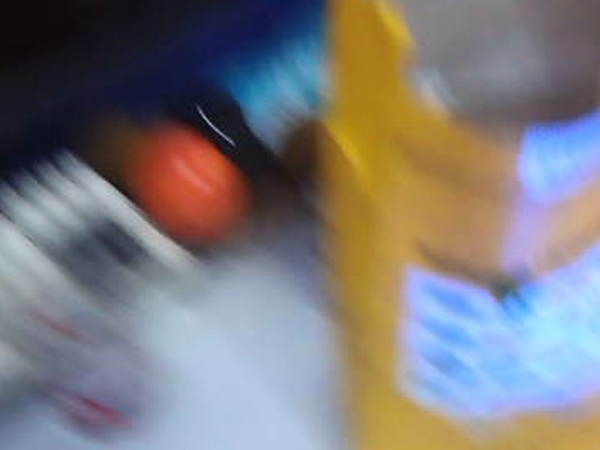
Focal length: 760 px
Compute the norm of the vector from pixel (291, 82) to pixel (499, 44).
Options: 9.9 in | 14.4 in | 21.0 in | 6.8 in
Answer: 14.4 in
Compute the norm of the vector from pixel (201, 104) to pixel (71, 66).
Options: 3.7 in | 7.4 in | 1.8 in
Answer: 7.4 in
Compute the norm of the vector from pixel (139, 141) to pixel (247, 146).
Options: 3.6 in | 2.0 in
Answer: 3.6 in
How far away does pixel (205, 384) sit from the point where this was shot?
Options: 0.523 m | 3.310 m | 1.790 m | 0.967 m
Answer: 0.523 m
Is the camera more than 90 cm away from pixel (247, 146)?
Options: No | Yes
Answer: No
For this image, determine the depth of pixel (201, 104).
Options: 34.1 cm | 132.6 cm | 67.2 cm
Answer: 67.2 cm
